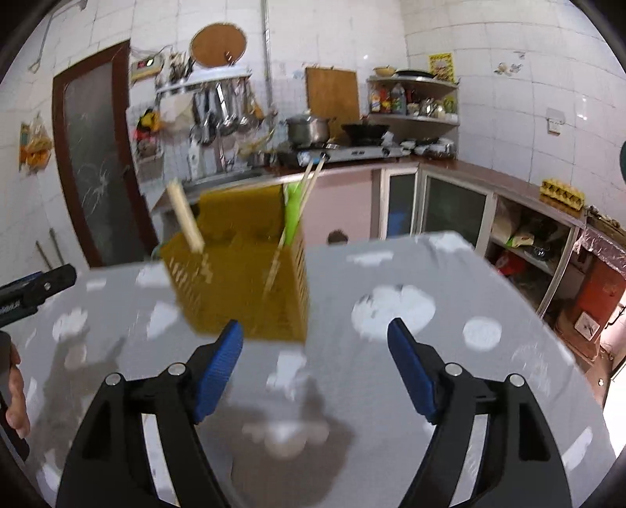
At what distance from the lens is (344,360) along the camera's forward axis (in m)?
0.240

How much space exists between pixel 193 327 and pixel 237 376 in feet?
0.316

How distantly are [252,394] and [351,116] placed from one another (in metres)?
1.870

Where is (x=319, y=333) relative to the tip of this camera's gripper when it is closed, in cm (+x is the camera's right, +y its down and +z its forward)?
(0.5, 5.5, 14.8)

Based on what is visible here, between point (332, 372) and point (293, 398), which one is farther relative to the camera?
point (332, 372)

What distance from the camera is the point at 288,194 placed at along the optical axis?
0.822ft

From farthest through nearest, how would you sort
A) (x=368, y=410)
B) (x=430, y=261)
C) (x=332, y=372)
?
(x=430, y=261) > (x=332, y=372) > (x=368, y=410)

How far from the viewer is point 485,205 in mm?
1026

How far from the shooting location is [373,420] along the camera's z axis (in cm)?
17.7

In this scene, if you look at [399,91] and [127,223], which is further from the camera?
[399,91]

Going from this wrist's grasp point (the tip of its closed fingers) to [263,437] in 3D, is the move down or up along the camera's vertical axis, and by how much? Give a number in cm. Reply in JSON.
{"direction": "down", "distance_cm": 12.6}

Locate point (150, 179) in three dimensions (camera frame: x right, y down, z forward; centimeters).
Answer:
(-104.1, -49.3, 121.8)

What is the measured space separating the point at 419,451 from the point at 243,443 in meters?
0.156

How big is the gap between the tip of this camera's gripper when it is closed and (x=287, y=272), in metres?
0.097

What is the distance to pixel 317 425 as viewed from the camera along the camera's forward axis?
0.584 feet

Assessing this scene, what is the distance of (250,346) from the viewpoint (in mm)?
265

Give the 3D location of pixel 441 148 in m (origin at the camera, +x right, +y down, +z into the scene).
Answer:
(0.932, -0.792, 1.463)

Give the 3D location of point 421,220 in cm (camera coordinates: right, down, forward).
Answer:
(72.5, -24.7, 150.7)

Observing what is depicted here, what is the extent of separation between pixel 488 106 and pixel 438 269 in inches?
67.80

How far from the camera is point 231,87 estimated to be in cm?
114.6

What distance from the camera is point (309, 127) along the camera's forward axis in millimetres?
1163

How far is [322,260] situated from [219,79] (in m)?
1.384

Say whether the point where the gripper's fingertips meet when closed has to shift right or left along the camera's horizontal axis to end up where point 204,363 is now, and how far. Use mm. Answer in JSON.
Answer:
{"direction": "left", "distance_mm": 42}

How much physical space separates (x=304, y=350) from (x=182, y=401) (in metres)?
0.211

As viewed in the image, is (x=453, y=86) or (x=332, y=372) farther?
(x=453, y=86)

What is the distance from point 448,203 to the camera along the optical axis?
127.9cm

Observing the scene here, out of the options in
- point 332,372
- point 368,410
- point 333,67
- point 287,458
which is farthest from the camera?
point 333,67
